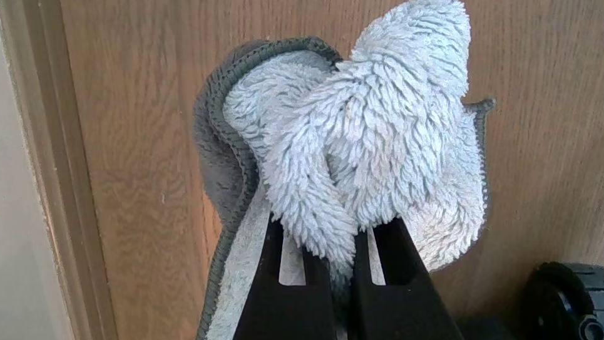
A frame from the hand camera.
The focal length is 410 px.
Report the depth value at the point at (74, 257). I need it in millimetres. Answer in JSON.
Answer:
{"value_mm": 452}
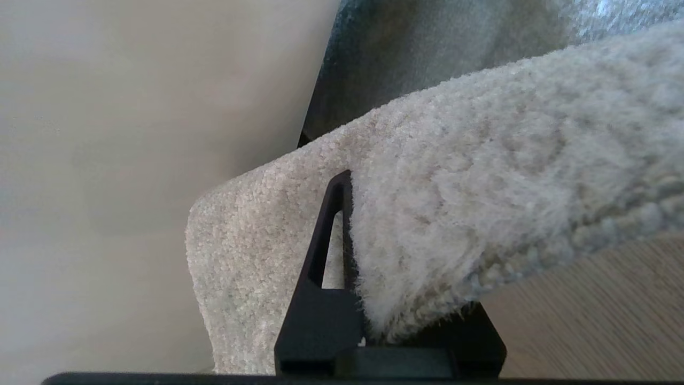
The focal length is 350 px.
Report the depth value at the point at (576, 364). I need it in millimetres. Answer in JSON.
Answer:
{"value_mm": 246}
